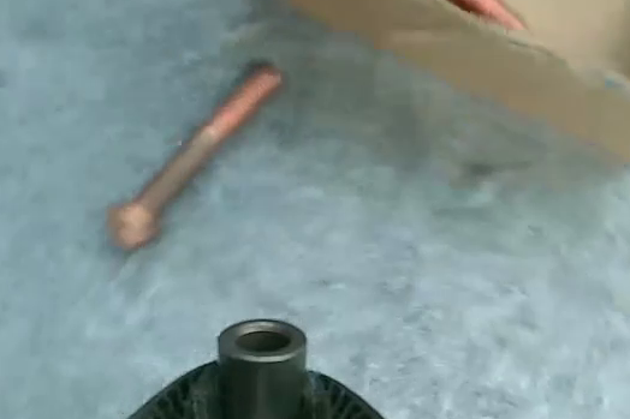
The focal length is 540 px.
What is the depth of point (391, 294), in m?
0.189
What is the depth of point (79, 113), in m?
0.190
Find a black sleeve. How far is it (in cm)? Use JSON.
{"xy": [260, 413], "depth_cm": 11.0}
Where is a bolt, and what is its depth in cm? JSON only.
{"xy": [194, 154], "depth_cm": 18.1}
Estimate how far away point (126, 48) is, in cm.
18.8
